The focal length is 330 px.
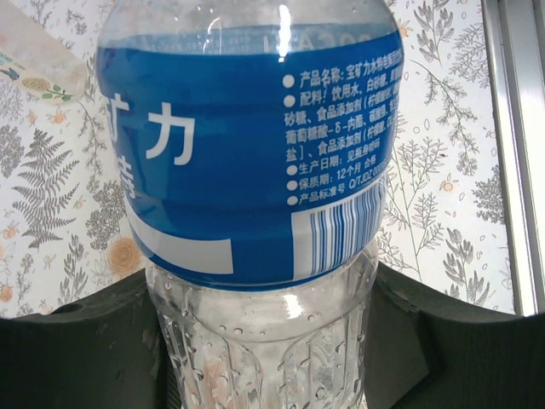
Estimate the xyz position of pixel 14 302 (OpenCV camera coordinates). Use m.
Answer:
(-0.301, 0.115, 0.390)

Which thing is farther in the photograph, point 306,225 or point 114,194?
point 114,194

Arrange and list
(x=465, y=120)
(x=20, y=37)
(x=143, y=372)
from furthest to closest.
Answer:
(x=20, y=37), (x=465, y=120), (x=143, y=372)

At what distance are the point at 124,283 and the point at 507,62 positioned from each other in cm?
38.5

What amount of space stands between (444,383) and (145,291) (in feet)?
0.24

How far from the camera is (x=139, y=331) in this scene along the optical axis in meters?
0.08

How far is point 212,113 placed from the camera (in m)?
0.05

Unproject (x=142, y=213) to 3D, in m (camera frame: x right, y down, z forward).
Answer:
(-0.026, 0.002, 0.067)

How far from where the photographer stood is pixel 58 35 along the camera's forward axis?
0.46 meters

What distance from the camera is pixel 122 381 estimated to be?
7.4 centimetres

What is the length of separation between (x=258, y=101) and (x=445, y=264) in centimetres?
29.9

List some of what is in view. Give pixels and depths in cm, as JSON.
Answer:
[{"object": "bottle", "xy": [255, 170], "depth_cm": 5.6}]

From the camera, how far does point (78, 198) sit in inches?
15.67

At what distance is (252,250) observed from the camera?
6.1 cm

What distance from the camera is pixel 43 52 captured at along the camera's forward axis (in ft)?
1.25

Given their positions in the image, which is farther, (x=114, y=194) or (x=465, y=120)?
(x=114, y=194)

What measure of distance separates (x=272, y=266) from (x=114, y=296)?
0.05 metres

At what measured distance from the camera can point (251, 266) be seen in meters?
0.06
